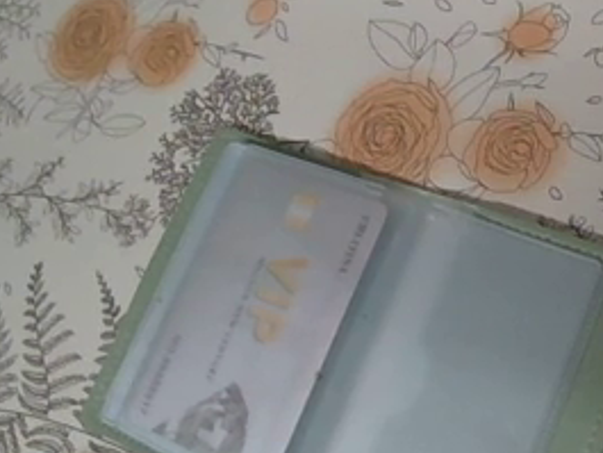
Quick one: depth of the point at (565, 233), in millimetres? It's roughly 236 millimetres from the lens.
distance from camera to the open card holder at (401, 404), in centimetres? 24.0 centimetres from the camera.
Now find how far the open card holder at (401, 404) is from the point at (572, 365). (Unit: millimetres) Best guess: 48 millimetres.
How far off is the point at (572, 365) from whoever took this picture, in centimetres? It's roughly 21.9 centimetres from the lens.
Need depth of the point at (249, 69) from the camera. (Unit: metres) The point at (249, 69) sits about 0.317 metres away.
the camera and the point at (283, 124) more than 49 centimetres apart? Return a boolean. False
